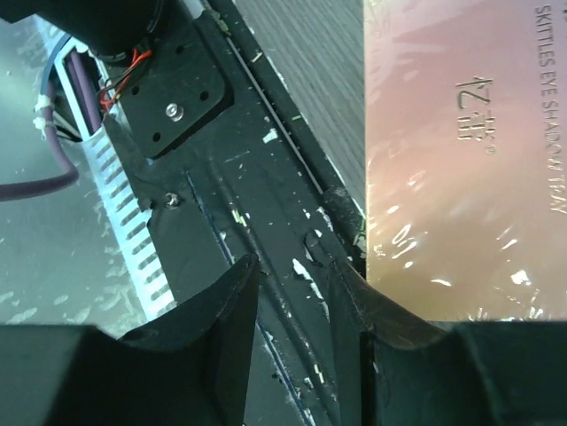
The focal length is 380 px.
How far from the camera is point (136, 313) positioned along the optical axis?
0.235 meters

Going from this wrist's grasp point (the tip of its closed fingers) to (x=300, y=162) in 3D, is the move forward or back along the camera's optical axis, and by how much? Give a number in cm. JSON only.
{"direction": "forward", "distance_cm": 5.7}

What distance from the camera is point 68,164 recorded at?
25.3 centimetres

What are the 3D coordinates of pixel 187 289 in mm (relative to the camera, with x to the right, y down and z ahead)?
(-55, 44, 220)

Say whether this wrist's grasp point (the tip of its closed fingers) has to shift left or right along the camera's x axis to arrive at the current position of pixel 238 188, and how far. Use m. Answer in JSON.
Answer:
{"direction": "left", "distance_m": 0.028}

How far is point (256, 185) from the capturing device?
214 millimetres

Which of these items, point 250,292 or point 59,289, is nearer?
point 250,292

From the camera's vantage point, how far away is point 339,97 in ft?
0.661

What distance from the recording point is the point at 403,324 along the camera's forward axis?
79mm

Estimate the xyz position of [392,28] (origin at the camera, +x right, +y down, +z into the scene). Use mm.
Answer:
(53, -89, 183)

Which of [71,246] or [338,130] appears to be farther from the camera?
[71,246]

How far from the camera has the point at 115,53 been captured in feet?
0.820

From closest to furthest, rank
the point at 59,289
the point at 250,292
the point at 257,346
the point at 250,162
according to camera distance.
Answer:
the point at 250,292, the point at 257,346, the point at 250,162, the point at 59,289

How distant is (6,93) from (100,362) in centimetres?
37.9

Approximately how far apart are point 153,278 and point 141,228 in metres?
0.033

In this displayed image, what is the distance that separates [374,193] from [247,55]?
121 millimetres

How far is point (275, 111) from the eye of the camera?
0.718 feet

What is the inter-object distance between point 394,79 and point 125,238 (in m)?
0.185

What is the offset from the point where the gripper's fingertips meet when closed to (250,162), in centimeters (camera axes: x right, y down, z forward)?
(-2.1, -4.8, 6.9)

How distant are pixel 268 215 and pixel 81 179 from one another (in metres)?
0.150

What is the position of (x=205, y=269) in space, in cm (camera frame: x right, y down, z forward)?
(-4.4, 3.2, 21.7)

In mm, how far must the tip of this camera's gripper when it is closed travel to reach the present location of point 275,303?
57

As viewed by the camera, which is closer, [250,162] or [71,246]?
[250,162]

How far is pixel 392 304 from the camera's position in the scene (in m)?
0.092

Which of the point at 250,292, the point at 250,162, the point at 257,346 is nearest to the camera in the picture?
the point at 250,292

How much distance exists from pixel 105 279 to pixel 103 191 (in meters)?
0.059

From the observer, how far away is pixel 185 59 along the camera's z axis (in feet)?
0.786
